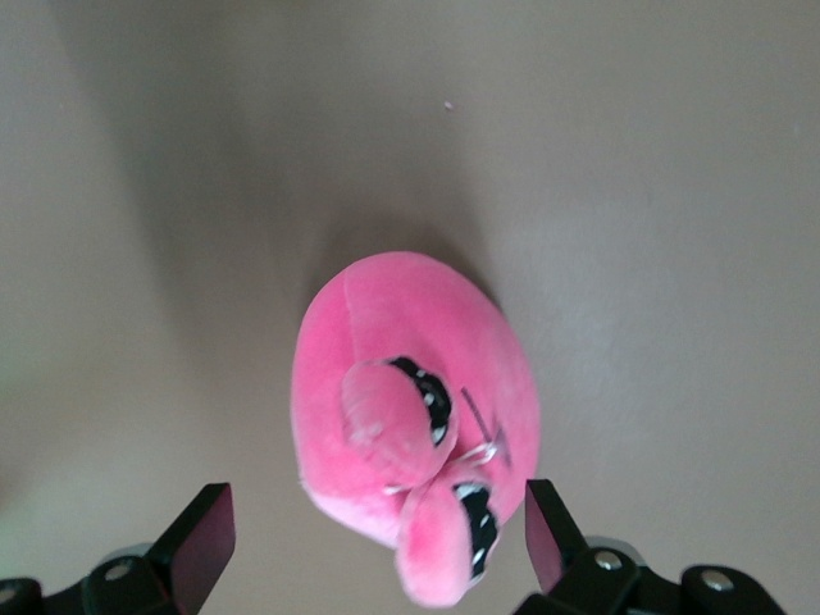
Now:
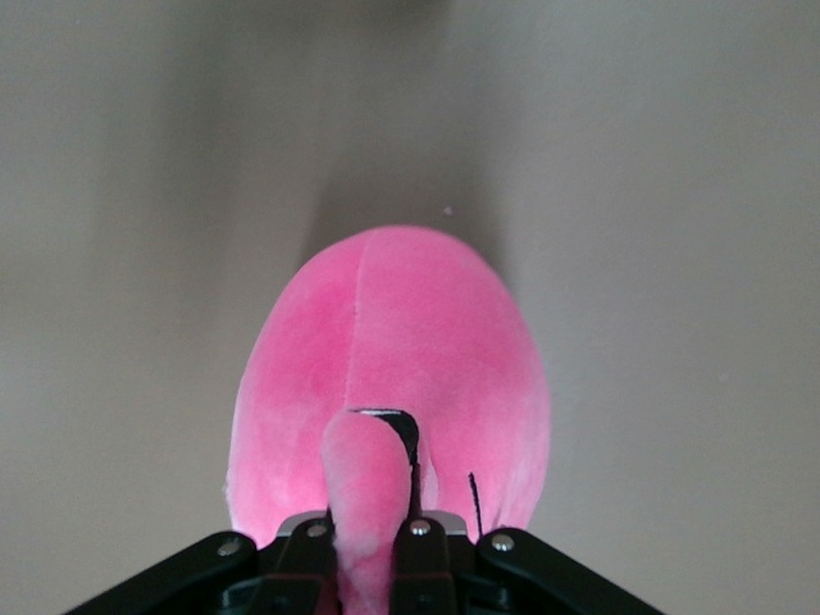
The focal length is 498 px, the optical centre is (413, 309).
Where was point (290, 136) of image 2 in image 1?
[275, 111]
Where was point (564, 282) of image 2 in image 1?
[587, 118]
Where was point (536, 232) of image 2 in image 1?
[538, 84]
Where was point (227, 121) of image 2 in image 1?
[216, 125]
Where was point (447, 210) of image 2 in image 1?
[445, 105]
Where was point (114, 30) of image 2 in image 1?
[90, 96]
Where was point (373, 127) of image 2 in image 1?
[344, 64]
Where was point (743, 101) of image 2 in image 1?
out of view
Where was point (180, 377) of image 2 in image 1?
[275, 374]
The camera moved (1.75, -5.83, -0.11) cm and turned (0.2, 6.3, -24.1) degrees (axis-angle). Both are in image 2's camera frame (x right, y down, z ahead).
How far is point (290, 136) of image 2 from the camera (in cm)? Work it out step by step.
Same point in image 1: (275, 111)
Lens distortion: small
Corrected for the turn = (275, 111) rotated by (-0.2, -6.3, 24.1) degrees = (313, 56)
Shift in y = 56 - 136 = -80 px
Pixels from centre = 56 - 309 = -253 px
Depth = (focal length × move down - pixels from centre × move ahead) / shift = (498 × (-5.83) - (-253) × (-0.11)) / (-80) = (-2903.34 - 27.83) / (-80) = -2931.17 / (-80) = 36.6 cm
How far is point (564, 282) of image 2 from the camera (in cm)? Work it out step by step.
Same point in image 1: (587, 118)
Lens distortion: small
Corrected for the turn = (587, 118) rotated by (-0.2, -6.3, 24.1) degrees = (588, 200)
Shift in y = 200 - 282 = -82 px
Pixels from centre = 200 - 309 = -109 px
Depth = (focal length × move down - pixels from centre × move ahead) / shift = (498 × (-5.83) - (-109) × (-0.11)) / (-82) = (-2903.34 - 11.99) / (-82) = -2915.33 / (-82) = 35.6 cm
